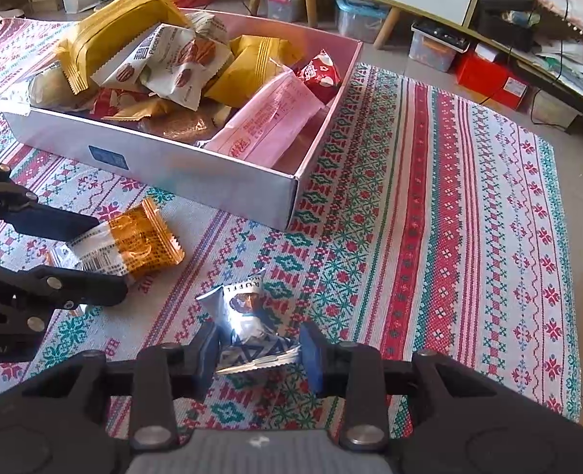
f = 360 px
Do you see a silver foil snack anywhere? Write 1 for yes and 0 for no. 1
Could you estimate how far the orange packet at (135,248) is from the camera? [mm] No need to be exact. About 177 millimeters
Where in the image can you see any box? (189,175)
